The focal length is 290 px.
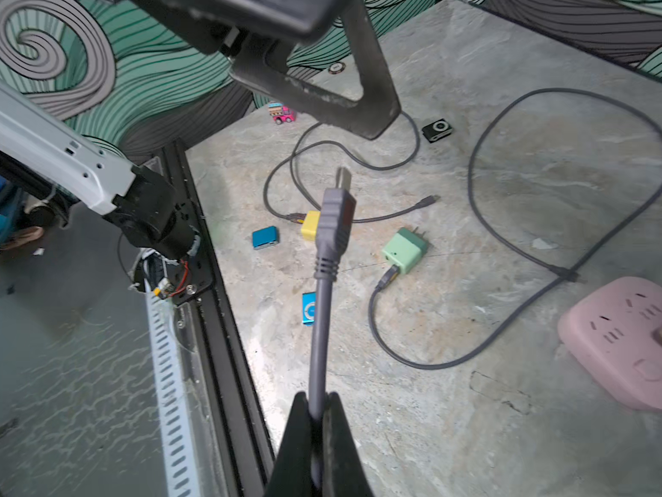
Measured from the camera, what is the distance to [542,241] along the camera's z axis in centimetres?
38.1

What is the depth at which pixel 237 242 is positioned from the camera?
0.477m

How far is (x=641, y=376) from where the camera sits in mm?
276

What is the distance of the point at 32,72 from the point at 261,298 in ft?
1.809

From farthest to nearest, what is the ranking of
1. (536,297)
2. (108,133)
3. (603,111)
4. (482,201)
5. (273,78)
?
(108,133), (603,111), (482,201), (536,297), (273,78)

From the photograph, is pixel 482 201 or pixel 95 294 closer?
pixel 482 201

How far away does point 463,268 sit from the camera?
0.385 metres

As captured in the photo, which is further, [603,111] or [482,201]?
[603,111]

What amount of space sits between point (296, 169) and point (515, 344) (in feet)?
1.340

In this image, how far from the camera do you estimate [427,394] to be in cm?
32.6

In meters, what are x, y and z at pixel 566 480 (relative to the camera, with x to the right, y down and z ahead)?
(0.209, 0.194, 0.276)

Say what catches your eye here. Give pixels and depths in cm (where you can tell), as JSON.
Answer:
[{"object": "pink toy car", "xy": [282, 114]}, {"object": "plug", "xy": [335, 214], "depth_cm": 8.9}, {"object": "grey cable", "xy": [322, 329]}]

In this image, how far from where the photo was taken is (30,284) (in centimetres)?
53.2

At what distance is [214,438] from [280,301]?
0.568ft

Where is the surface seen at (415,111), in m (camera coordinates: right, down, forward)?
(0.151, -0.233, 0.537)

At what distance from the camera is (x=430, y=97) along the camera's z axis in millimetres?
546

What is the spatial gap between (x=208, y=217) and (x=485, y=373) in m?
0.474

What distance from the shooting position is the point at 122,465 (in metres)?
0.346
